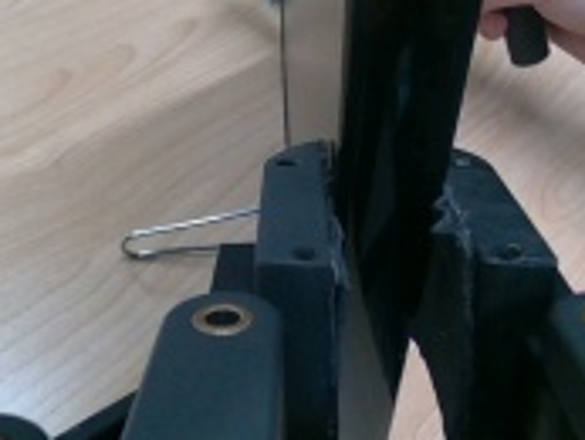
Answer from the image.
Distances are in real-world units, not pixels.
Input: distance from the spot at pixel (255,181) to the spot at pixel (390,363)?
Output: 256 mm
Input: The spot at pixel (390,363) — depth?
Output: 105 mm
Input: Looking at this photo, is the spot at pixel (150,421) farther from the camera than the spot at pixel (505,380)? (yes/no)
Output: No
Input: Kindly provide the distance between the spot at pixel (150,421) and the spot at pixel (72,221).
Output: 259 mm
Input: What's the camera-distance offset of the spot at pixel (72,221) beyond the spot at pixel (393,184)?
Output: 221 mm
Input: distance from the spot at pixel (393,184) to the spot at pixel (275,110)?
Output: 313 mm
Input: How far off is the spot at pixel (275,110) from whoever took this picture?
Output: 394 mm
